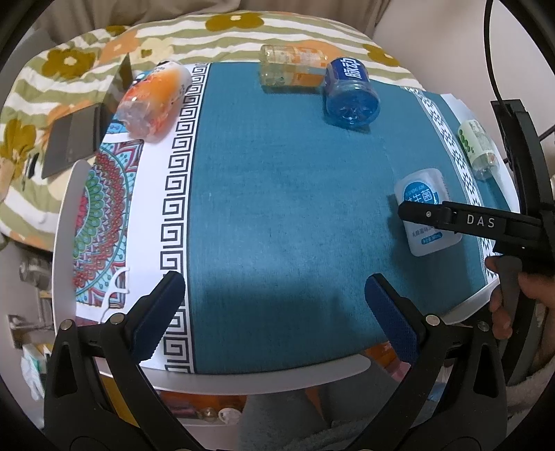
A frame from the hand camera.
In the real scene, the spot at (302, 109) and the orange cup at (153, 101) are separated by 178 millimeters, point to point.
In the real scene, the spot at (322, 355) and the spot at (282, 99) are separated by 288 millimeters, point to point.
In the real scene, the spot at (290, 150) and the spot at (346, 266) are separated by 130 millimeters, point to point.
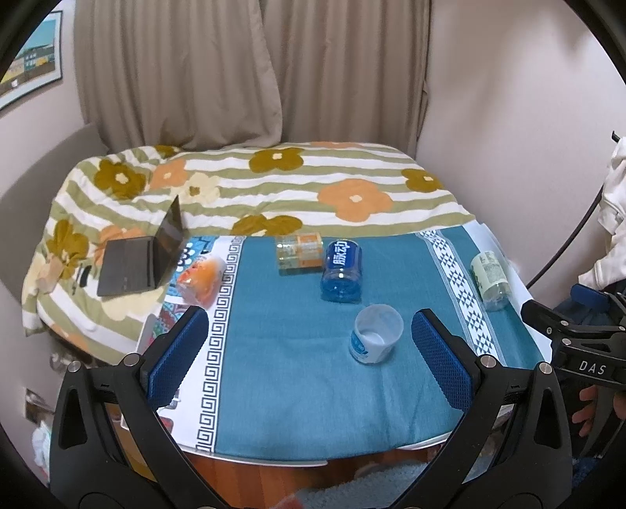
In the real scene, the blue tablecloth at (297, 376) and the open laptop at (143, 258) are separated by 696 millimeters, point to point.
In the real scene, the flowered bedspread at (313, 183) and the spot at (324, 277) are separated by 692 millimeters, point to point.
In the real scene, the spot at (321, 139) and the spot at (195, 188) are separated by 858 millimeters, point to point.
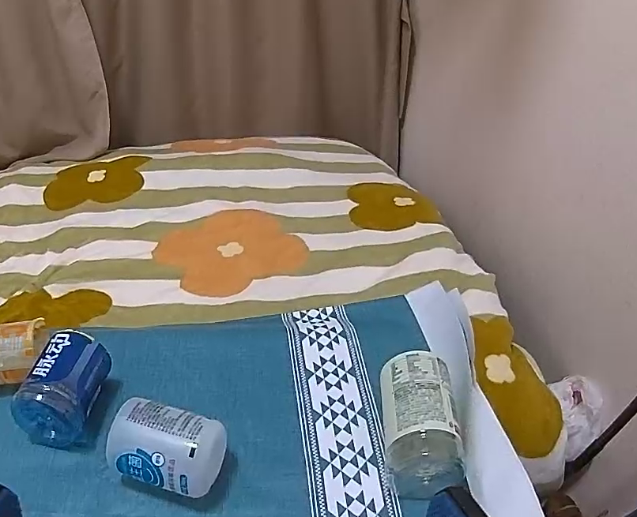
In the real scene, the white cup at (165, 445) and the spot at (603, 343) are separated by 799 millimeters, point to point.
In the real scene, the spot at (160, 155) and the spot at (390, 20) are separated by 817 millimeters, point to point.
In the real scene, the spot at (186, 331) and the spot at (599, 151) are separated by 781 millimeters, point to point.
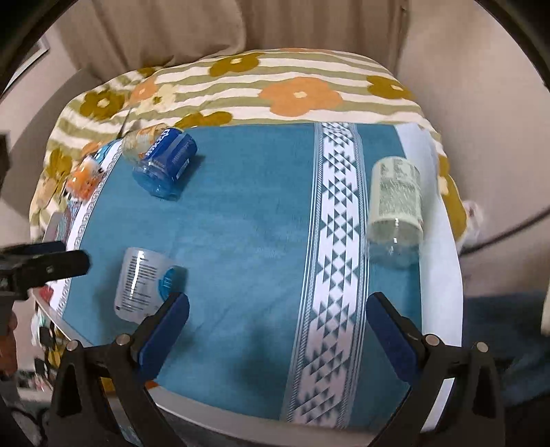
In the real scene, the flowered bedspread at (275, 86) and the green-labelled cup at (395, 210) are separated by 731 millimeters, point to point.
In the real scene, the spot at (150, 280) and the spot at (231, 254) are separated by 96 millimeters, point to point.
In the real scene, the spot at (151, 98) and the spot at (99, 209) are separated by 865 millimeters, point to point.
